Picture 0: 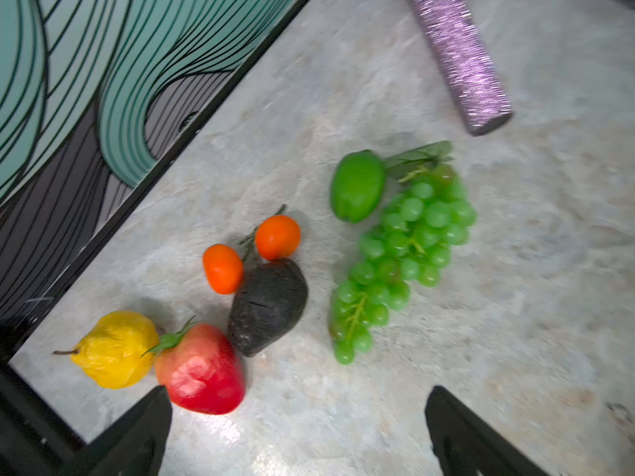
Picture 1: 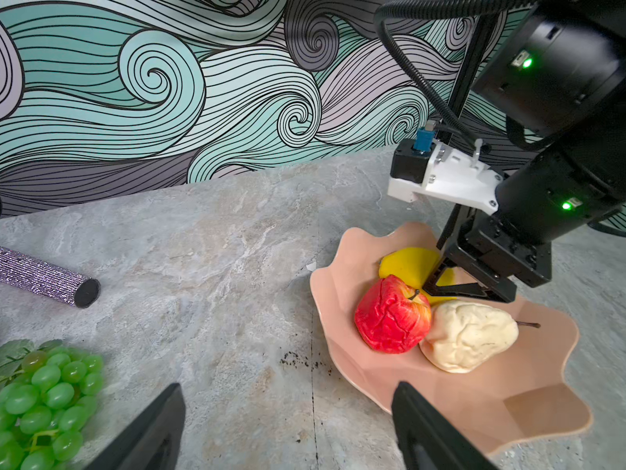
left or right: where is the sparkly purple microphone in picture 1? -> Left
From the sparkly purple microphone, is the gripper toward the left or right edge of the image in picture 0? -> Left
